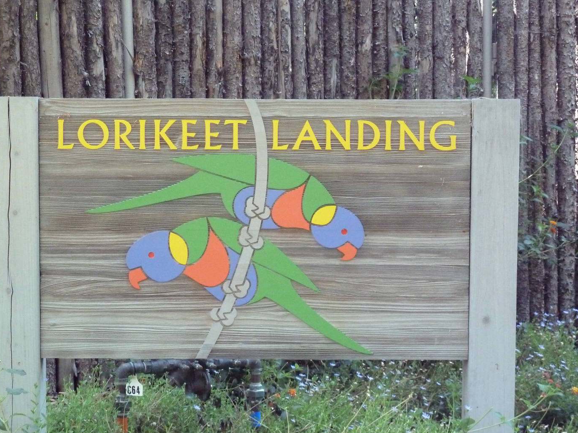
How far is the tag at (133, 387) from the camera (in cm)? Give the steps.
Opposite edges: (135, 375), (135, 396)
Physical size ≈ 7.3 cm
Apparent size = 396 - 375 = 21 px
Focal length ≈ 1410 px
Distance = focal length × physical size / apparent size = 1410 × 7.3 / 21 = 490.1 cm
